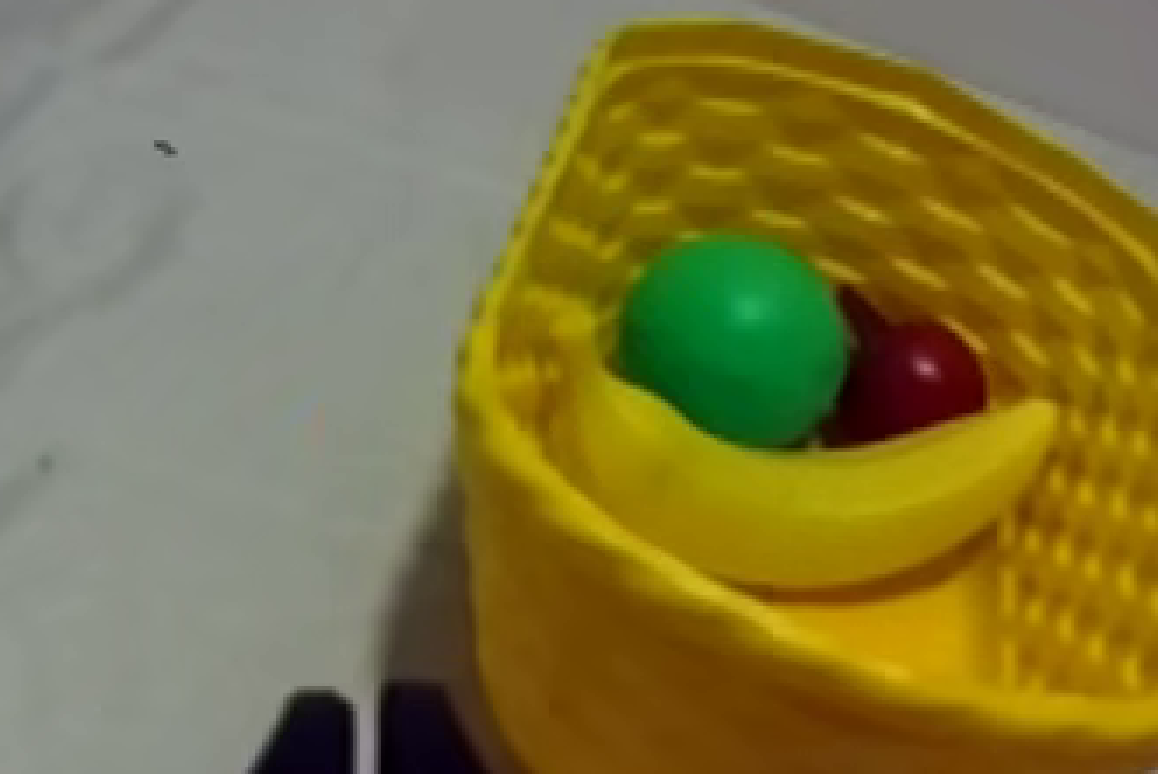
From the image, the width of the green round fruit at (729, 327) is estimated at 0.063m.
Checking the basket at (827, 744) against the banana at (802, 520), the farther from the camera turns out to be the banana.
